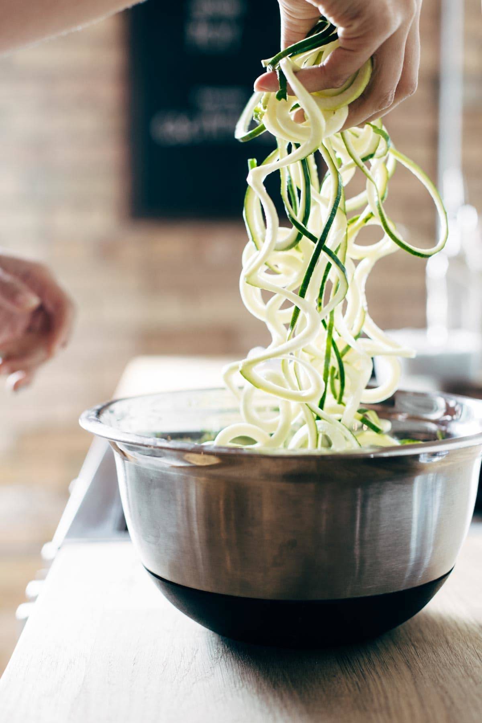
The black rubber bowl base at [299, 614] lies at roughly 58.4cm from the camera.
